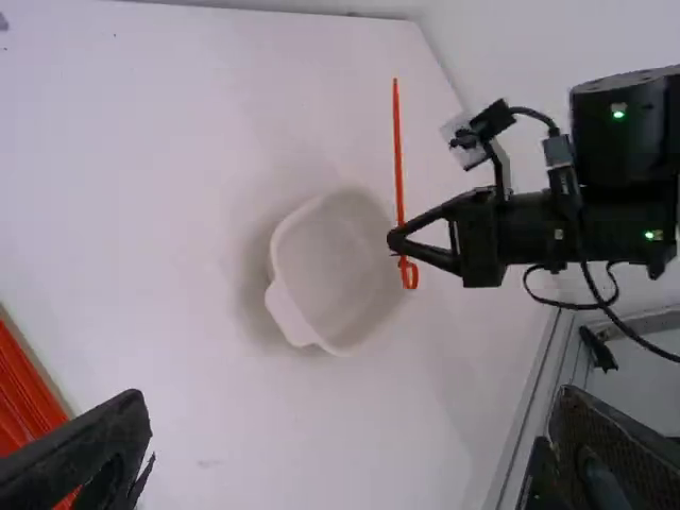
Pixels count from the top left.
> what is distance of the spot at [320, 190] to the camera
48.3 cm
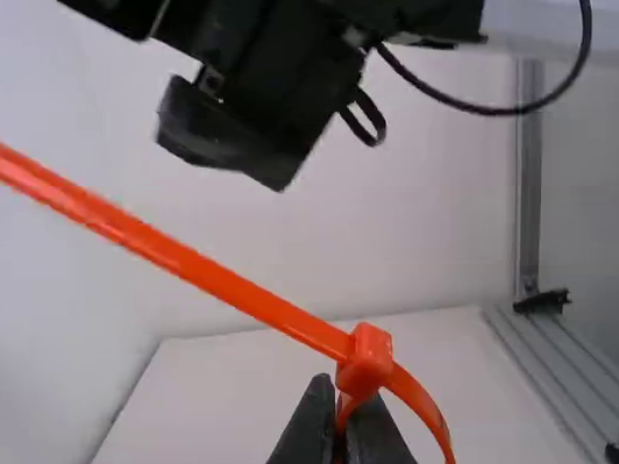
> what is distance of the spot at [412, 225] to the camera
92.3 cm
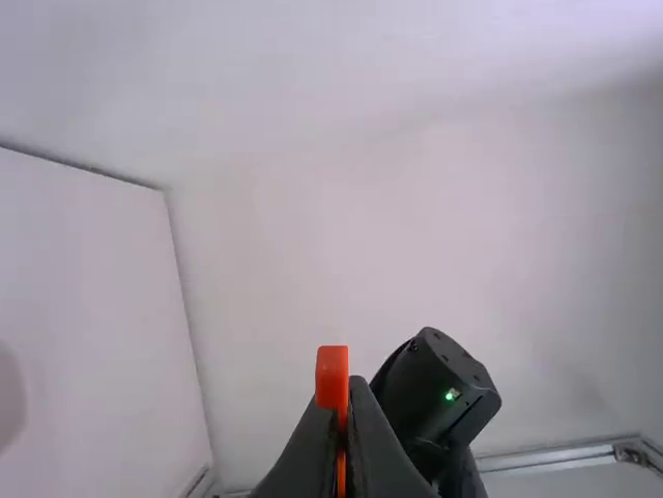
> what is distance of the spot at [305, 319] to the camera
99.7 cm
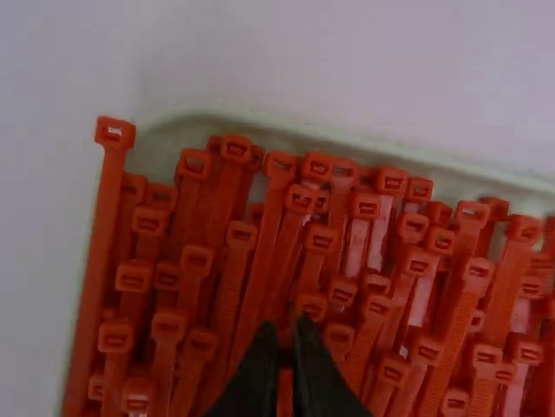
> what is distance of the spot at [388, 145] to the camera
11.8 cm
